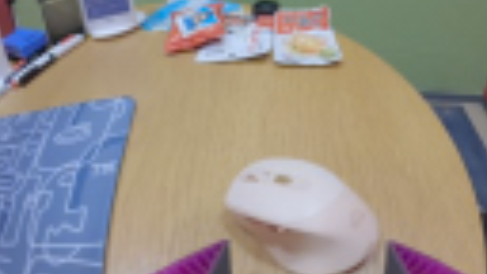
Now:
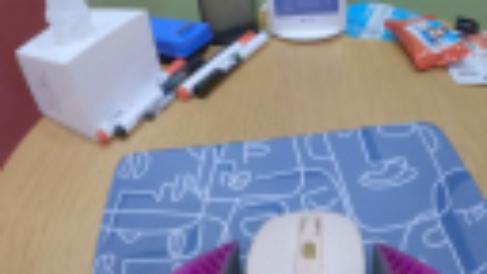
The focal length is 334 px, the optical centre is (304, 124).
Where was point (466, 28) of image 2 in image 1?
[262, 10]
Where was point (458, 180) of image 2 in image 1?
[113, 142]
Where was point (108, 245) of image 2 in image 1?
out of view
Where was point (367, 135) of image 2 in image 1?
[82, 107]
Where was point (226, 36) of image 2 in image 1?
[60, 38]
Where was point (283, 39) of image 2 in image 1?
[94, 38]
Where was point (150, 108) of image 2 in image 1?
out of view
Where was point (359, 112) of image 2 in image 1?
[93, 91]
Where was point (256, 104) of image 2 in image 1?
[44, 89]
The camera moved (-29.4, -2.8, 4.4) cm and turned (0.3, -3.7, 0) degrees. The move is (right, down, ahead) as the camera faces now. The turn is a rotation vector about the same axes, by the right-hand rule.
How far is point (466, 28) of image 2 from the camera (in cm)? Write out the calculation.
Same point in image 1: (262, 10)
Lens distortion: too large to triangulate
Depth: about 46.8 cm
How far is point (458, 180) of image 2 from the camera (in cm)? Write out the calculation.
Same point in image 1: (113, 142)
Lens distortion: too large to triangulate
Depth: about 25.2 cm
